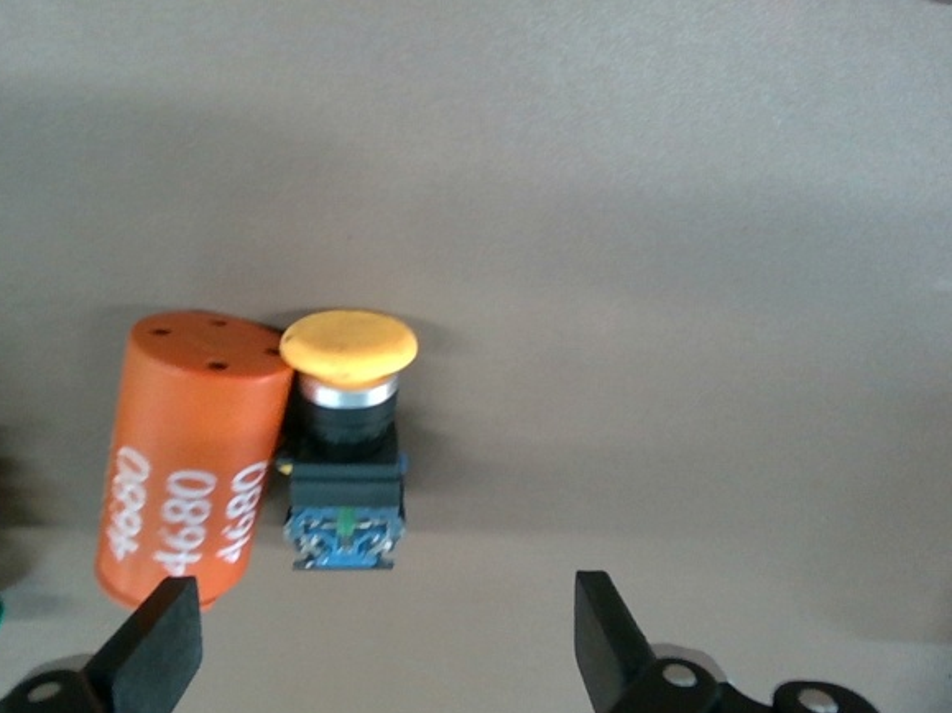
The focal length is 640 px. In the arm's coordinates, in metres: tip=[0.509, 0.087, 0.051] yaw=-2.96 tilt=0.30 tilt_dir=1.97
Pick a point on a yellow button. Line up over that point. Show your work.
Yellow button: at (346, 439)
Going straight down, the gripper lands at: (389, 509)
Gap right in the image ≈ -0.012 m
Gap up in the image ≈ 0.025 m
Image right, in the arm's axes = (cos(yaw), sin(yaw)) = (cos(-2.96), sin(-2.96)) = (-0.984, -0.181)
Image up, in the arm's axes = (-sin(yaw), cos(yaw)) = (0.181, -0.984)
Move = gap right * image right + gap up * image up = -0.012 * (-0.984, -0.181) + 0.025 * (0.181, -0.984) = (0.016, -0.022) m
New position = tip + move = (0.509, 0.087) + (0.016, -0.022) = (0.525, 0.065) m
Length of the move = sqrt(0.016^2 + (-0.022)^2) = 0.027 m
Lined up to begin with (within 0.02 m)? 0.027 >= 0.02, so no
